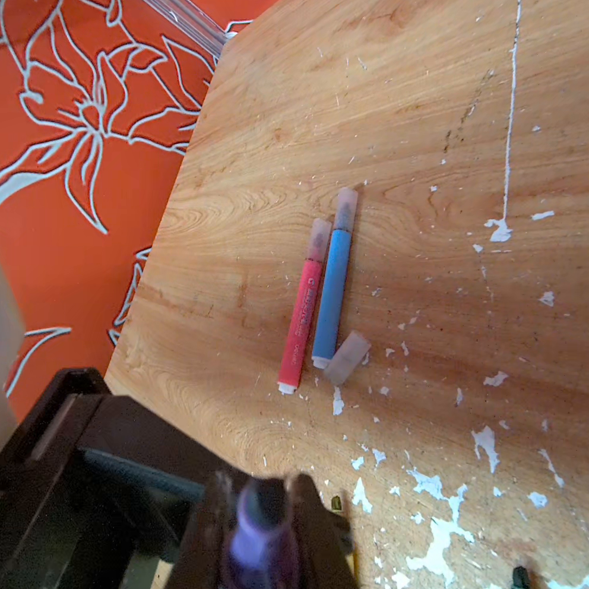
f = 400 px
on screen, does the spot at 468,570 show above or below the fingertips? below
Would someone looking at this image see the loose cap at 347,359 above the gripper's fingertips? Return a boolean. true
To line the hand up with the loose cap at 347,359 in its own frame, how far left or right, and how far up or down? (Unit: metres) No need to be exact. 0.06m right; 0.09m down
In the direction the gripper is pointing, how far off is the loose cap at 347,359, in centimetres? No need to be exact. 15cm
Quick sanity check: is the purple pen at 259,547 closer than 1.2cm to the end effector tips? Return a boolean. false
